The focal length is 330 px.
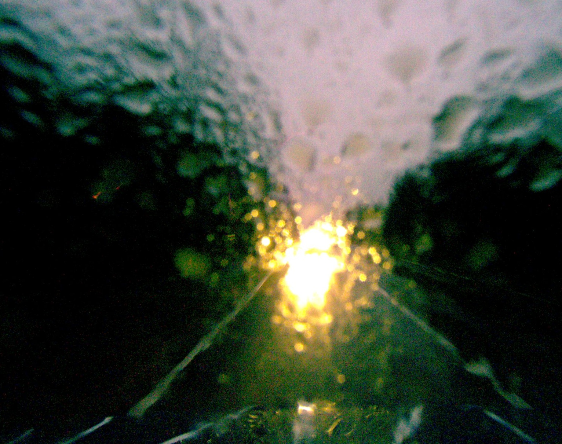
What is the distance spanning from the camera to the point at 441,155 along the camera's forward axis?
2614cm

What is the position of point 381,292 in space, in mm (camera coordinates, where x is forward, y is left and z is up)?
(8748, -2718, -1898)

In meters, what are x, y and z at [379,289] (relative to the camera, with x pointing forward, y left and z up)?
(9.01, -2.75, -1.88)

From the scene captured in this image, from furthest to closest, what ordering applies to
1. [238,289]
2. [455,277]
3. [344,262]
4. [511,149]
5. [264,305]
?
[511,149] → [344,262] → [455,277] → [238,289] → [264,305]

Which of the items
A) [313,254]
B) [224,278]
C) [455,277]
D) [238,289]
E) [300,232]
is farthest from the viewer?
[300,232]

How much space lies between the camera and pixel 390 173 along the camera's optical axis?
4645 centimetres

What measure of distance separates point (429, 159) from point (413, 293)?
65.7ft

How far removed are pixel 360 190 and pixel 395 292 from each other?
661 cm

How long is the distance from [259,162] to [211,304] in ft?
58.6

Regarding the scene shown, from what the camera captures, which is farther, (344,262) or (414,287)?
(344,262)

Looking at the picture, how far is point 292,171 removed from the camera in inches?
966

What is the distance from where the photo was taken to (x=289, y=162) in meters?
25.1

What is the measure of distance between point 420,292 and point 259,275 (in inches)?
275

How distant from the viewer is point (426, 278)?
437 inches

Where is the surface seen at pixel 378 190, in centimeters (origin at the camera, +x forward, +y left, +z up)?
(275, -82, 26)

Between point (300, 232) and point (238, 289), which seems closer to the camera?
point (238, 289)

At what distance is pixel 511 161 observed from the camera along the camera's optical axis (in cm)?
1939

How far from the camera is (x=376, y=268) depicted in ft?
47.2

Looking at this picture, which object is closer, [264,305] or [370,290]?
[264,305]

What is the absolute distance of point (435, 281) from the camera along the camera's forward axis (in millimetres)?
10430

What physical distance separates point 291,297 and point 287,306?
1.02 metres

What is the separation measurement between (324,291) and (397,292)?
6.42 feet

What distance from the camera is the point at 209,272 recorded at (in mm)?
16582
